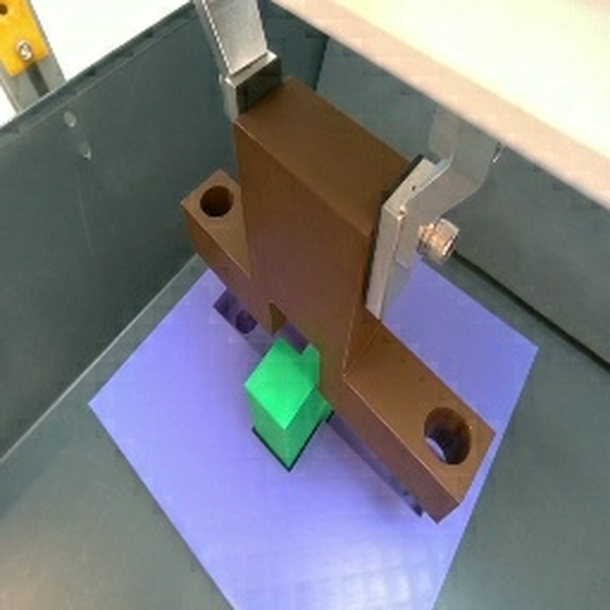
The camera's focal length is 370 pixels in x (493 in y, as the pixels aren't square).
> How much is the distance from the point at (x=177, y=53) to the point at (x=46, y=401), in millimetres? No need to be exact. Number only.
244
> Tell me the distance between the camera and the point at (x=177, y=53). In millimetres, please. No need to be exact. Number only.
305
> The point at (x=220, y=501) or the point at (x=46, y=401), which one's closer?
point at (x=220, y=501)
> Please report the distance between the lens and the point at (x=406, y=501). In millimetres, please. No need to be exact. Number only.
247
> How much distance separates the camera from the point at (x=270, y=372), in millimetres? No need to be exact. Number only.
206
